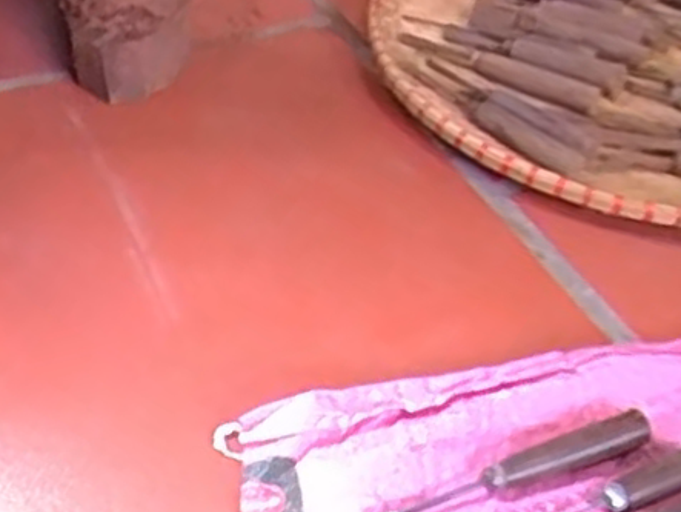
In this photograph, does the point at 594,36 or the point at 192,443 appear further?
the point at 594,36

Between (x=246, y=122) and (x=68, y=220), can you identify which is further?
(x=246, y=122)

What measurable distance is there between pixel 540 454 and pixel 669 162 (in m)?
0.31

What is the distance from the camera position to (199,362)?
0.64 metres

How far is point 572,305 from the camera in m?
0.68

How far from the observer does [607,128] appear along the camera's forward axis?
32.38 inches

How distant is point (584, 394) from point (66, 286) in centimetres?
34.9

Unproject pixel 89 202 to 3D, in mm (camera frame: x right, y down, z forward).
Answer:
(-185, -39, 755)

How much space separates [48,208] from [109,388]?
0.602 feet

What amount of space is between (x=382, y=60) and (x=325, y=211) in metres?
0.19

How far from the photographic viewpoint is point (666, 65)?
0.86m

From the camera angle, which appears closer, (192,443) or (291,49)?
(192,443)

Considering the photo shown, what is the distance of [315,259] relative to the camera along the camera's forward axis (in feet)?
2.28

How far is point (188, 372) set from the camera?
24.88 inches

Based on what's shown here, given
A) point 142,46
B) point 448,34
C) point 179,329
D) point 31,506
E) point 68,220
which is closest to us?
point 31,506

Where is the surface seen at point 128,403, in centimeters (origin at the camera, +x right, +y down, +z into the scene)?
(-13.0, 9.0, 62.0)

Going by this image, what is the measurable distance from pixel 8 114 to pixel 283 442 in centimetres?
41.3

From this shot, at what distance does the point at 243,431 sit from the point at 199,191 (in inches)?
8.90

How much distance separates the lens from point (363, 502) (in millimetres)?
567

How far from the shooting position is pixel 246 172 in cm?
77.8

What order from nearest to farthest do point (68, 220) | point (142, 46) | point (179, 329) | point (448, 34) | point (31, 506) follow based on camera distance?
point (31, 506) < point (179, 329) < point (68, 220) < point (142, 46) < point (448, 34)

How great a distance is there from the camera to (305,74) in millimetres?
900

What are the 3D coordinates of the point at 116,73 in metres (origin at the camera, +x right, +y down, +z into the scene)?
(-0.178, -0.144, 0.815)
